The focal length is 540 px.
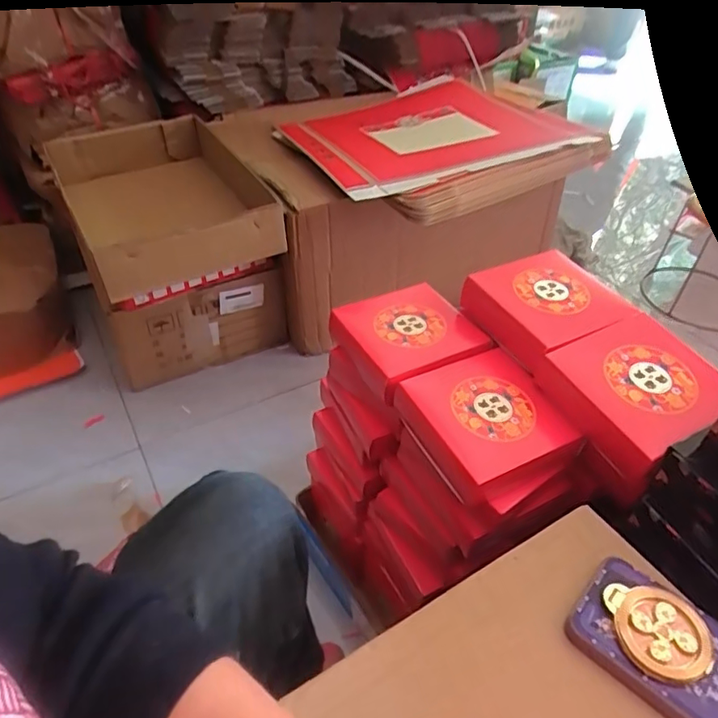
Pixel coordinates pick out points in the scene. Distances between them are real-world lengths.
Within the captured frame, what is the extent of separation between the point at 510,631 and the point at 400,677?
0.260 feet

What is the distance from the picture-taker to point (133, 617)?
0.25m

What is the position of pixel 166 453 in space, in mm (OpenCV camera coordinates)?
(-368, 180, 1029)

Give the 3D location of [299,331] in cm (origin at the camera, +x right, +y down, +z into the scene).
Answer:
(-13.2, -6.2, 119.8)

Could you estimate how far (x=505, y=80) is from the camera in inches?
94.76

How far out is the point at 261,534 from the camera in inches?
15.79

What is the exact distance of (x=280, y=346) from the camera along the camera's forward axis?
122.0cm

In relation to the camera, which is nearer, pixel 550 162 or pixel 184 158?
pixel 550 162

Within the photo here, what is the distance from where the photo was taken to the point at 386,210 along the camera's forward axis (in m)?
0.97

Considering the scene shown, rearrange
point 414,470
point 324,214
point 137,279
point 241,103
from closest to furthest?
1. point 414,470
2. point 137,279
3. point 324,214
4. point 241,103

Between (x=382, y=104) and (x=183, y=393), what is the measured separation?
3.261ft

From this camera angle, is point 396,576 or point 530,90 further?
point 530,90

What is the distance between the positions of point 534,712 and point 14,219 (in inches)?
60.83

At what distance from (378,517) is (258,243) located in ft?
1.64

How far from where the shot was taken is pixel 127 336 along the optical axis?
1.01 meters

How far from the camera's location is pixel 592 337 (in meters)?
0.52

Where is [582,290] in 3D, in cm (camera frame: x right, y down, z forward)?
(24.0, -7.3, 58.0)

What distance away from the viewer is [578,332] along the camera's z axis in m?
0.53

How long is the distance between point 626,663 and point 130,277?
0.79 metres

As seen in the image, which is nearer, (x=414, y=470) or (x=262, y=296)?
(x=414, y=470)

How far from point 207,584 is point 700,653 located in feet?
1.07

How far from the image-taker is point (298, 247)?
1.03 metres

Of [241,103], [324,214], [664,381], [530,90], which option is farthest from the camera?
[530,90]
